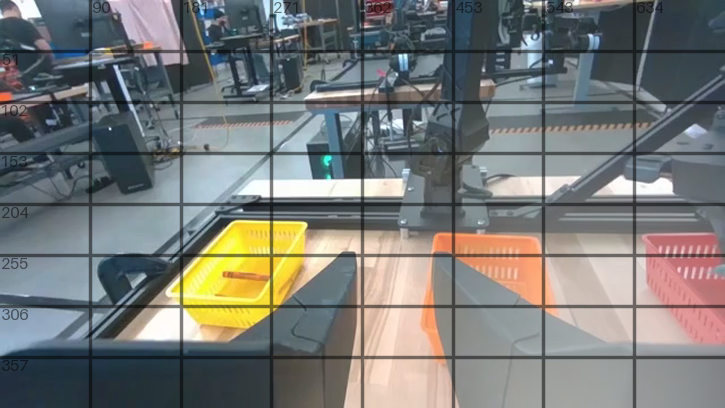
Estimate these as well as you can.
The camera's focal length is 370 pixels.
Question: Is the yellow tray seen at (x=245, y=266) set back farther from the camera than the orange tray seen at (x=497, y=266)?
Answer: Yes

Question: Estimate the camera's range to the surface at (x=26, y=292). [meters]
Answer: 2.005 m

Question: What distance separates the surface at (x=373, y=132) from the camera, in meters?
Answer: 2.690 m

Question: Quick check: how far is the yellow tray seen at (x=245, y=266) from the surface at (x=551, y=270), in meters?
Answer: 0.395 m

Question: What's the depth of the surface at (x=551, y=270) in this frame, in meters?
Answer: 0.438 m

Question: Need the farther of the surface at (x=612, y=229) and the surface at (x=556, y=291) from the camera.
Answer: The surface at (x=612, y=229)

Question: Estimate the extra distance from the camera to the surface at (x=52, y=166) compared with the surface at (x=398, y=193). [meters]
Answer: 2.526 m

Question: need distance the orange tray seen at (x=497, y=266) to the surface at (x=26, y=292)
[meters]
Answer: 2.598 m

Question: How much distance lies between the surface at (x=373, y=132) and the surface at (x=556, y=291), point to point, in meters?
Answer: 2.377 m

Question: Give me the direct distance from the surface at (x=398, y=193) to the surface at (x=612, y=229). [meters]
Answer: 0.321 m

